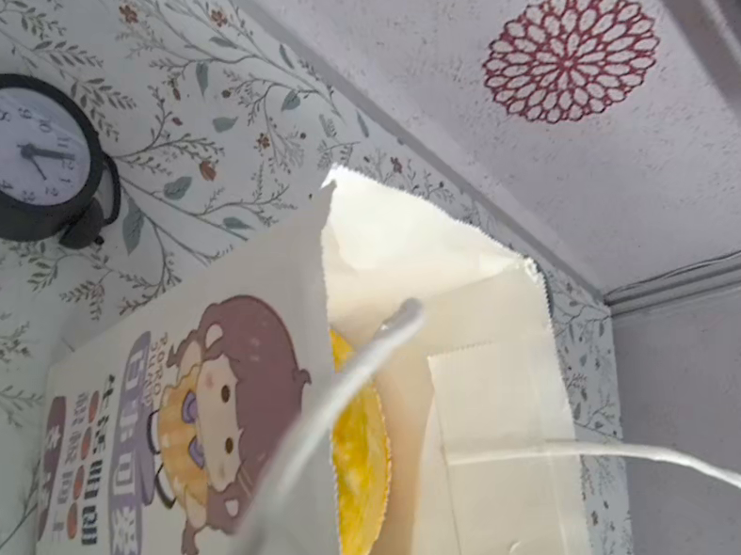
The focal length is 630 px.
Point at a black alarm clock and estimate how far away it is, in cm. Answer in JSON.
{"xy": [22, 159], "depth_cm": 37.7}
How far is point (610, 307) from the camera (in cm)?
102.9
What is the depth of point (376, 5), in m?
0.63
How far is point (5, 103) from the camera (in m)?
0.38
